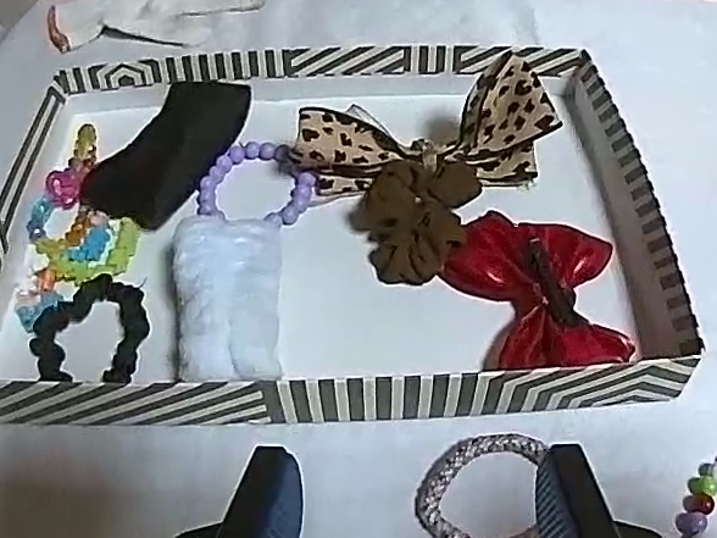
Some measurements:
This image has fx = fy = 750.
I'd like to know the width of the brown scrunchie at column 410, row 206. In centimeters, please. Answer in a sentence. The estimated width of the brown scrunchie at column 410, row 206 is 4.8 centimeters.
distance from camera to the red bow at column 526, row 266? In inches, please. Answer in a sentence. From where the picture was taken, the red bow at column 526, row 266 is about 13.8 inches away.
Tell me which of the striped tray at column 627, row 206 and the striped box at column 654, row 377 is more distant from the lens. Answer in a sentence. Comparing the striped tray at column 627, row 206 with the striped box at column 654, row 377, the object at greater depth is the striped tray.
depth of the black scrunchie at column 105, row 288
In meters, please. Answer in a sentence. From the lens, the black scrunchie at column 105, row 288 is about 0.337 meters away.
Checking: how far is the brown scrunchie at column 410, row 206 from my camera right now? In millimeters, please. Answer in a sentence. Looking through the camera, the brown scrunchie at column 410, row 206 is about 366 millimeters away.
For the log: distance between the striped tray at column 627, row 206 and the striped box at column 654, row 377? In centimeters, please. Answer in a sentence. From the striped tray at column 627, row 206 to the striped box at column 654, row 377 it is 11.2 centimeters.
